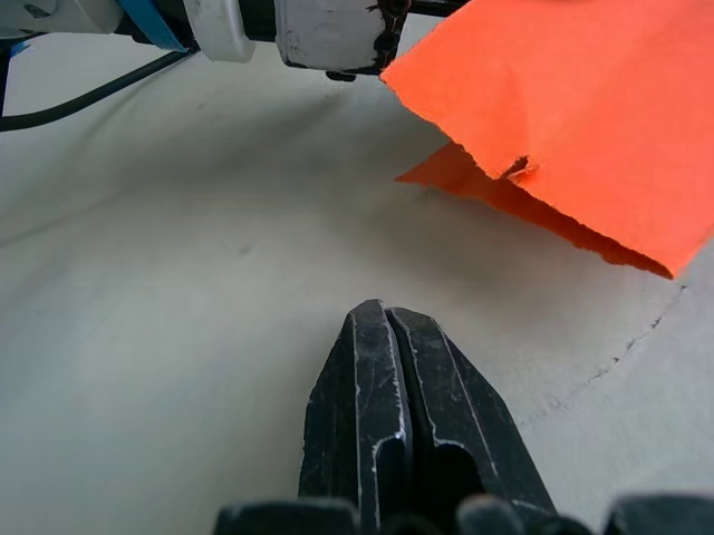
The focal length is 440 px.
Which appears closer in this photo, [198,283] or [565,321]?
[565,321]

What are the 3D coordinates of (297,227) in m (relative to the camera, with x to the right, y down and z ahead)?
(-0.020, -0.012, 0.143)

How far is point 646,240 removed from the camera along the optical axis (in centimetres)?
8.4

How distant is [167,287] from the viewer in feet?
0.481

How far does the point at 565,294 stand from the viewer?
0.105 meters

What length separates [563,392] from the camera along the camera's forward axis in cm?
9.4

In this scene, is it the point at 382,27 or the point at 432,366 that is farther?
the point at 382,27

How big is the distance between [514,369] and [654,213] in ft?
0.141

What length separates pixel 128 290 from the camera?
15.2 centimetres

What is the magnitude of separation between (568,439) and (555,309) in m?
0.030

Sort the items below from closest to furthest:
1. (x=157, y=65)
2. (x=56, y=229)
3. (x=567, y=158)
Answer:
(x=567, y=158), (x=56, y=229), (x=157, y=65)

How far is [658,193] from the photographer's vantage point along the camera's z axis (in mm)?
87

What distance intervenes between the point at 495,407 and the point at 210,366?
84 millimetres

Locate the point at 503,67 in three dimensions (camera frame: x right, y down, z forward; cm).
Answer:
(3.2, -4.4, 9.7)

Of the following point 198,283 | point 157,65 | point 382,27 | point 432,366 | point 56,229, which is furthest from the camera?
point 157,65

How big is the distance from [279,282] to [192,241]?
46mm

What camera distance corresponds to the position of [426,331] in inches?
3.14

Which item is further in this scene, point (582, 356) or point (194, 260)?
point (194, 260)

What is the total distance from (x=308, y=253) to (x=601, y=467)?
91mm

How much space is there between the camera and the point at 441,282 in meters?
0.114

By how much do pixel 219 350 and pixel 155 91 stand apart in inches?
7.27

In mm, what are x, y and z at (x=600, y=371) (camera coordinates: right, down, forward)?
(53, 23, 94)

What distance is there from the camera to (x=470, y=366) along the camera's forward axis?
7.2cm
